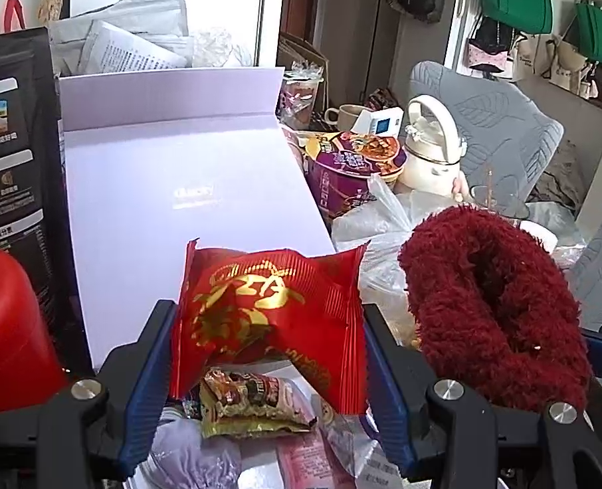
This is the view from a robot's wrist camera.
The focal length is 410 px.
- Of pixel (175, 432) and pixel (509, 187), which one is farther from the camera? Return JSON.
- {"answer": "pixel (509, 187)"}
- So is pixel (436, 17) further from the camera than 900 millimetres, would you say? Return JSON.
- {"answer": true}
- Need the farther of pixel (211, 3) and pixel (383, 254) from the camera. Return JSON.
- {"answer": "pixel (211, 3)"}
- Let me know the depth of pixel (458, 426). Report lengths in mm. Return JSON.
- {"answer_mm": 70}
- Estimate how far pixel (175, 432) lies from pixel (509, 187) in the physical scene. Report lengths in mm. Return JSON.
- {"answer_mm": 636}
